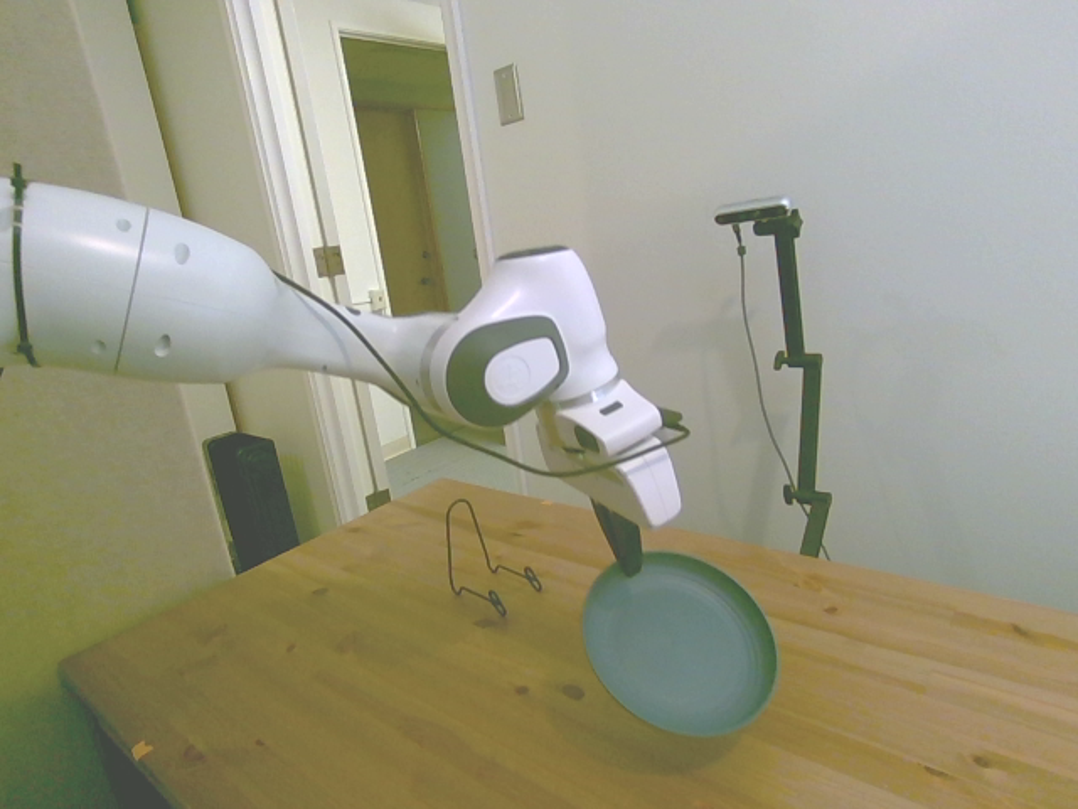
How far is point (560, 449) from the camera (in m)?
0.695
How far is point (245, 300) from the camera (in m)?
0.420
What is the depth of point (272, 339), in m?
0.465
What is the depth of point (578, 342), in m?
0.571
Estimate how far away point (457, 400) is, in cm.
52.2
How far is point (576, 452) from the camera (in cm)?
62.4
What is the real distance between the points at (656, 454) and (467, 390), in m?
0.174
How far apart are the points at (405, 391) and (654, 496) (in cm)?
24.2
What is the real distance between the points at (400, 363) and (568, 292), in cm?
16.5
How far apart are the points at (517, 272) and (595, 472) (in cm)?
20.6
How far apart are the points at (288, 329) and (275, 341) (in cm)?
4.1
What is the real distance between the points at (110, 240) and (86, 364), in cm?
7.7
